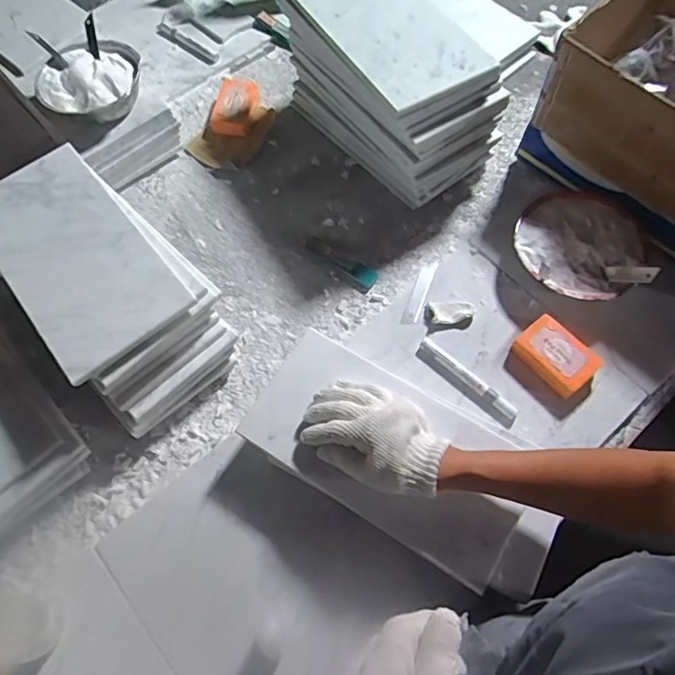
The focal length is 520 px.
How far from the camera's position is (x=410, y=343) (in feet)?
2.264

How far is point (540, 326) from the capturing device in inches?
26.25

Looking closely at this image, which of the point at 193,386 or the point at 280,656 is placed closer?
the point at 280,656

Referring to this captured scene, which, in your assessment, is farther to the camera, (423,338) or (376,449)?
(423,338)

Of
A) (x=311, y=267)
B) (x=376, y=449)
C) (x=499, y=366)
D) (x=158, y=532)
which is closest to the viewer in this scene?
(x=376, y=449)

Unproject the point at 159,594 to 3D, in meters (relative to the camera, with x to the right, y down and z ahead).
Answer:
(-0.195, 0.283, 0.577)

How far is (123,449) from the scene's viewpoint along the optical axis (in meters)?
0.649

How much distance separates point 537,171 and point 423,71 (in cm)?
26.8

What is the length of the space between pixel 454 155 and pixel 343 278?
0.226 meters

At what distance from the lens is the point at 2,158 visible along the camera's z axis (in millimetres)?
822

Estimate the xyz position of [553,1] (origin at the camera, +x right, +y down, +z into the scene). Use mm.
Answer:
(405, -630, 983)

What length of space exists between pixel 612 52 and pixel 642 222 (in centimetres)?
26.5

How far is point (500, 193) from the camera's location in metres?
0.798

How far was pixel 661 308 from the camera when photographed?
2.282ft

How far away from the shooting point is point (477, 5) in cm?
94.3

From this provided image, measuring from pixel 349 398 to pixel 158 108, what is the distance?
0.538 m

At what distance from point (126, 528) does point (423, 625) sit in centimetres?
40.5

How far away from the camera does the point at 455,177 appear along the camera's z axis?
76.9cm

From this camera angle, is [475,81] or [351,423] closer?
[351,423]

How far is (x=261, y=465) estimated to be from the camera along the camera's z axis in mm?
601

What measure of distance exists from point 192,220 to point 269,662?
59.3 cm

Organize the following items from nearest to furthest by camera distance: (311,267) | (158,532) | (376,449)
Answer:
(376,449) → (158,532) → (311,267)

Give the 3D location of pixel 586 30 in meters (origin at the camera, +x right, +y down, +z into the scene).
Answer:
(0.328, -0.405, 0.692)
